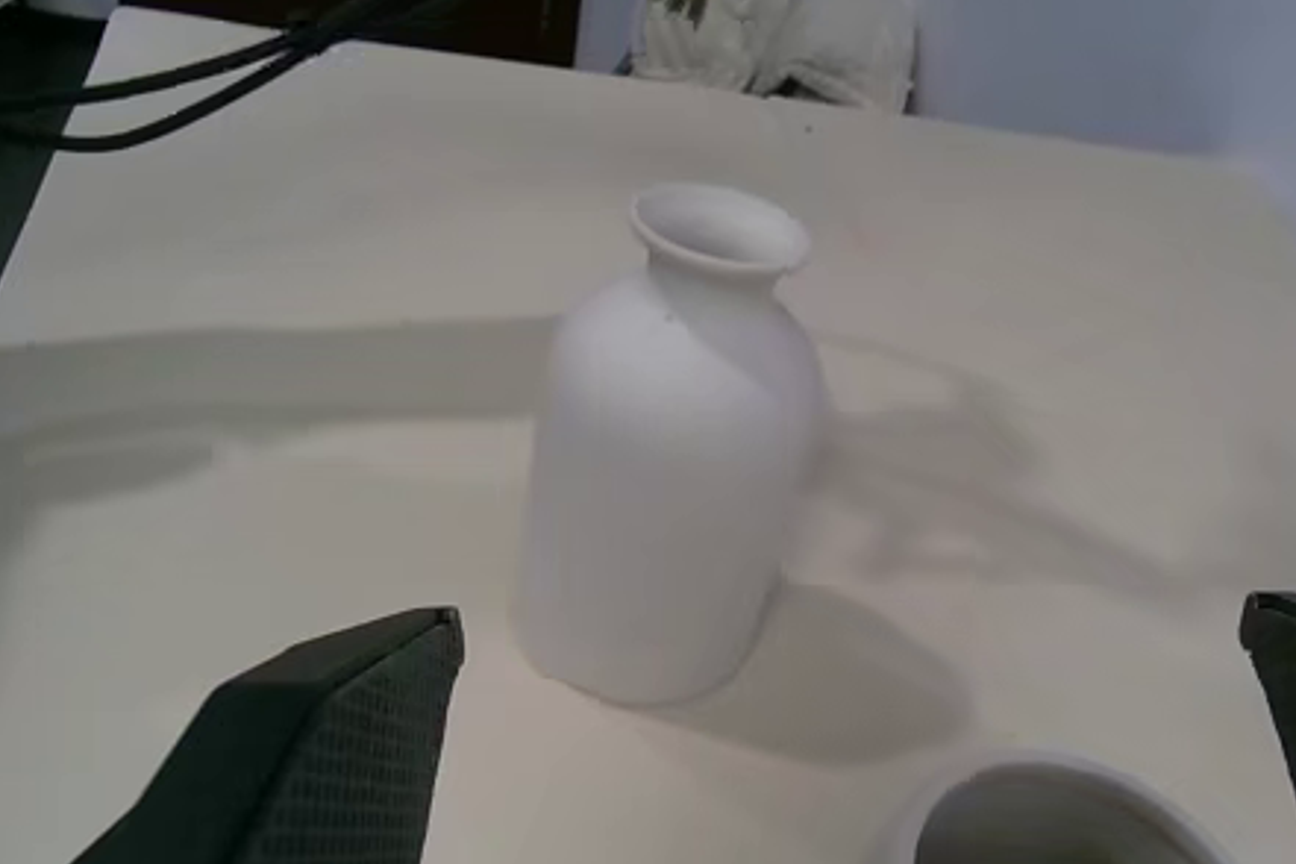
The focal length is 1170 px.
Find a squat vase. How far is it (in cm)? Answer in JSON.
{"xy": [674, 454], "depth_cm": 28.5}
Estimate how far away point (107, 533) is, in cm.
33.9
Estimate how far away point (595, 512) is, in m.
0.299
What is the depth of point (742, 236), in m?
0.288
